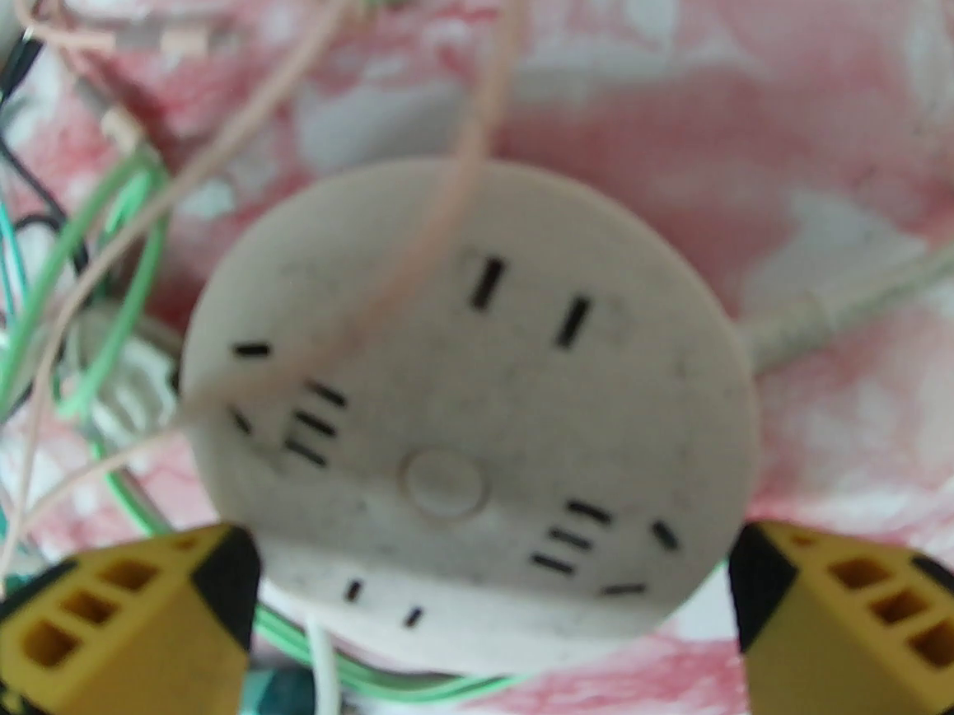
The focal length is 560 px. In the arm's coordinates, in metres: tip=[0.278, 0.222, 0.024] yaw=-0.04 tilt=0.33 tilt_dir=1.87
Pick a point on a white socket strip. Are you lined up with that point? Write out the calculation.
White socket strip: pixel (511, 485)
Spot straight below the gripper: (506, 575)
Gap right in the image ~ 0.001 m
Gap up in the image ~ 0.023 m
Image right, in the arm's axes = (cos(yaw), sin(yaw)) = (cos(-0.04), sin(-0.04)) = (0.999, -0.040)
Image up, in the arm's axes = (-sin(yaw), cos(yaw)) = (0.040, 0.999)
Move = gap right * image right + gap up * image up = 0.001 * (0.999, -0.040) + 0.023 * (0.040, 0.999) = (0.002, 0.023) m
Goal = tip + move = (0.278, 0.222) + (0.002, 0.023) = (0.280, 0.245) m
Distance to move = sqrt(0.002**2 + 0.023**2) = 0.023 m
Lined up (within 0.02 m)? 0.023 >= 0.02, so no
